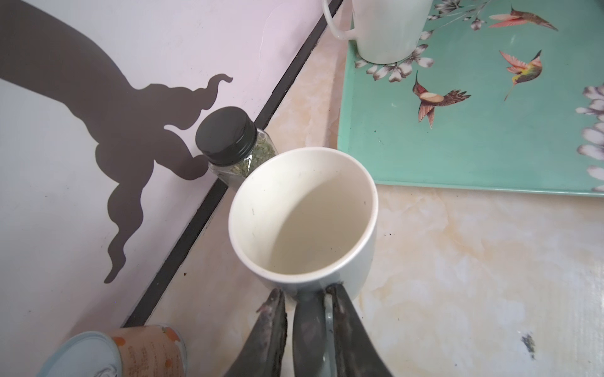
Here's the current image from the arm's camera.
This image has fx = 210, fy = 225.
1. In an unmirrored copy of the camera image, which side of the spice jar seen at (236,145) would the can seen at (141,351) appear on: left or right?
left
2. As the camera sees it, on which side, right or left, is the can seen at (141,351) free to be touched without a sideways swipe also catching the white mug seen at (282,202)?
left
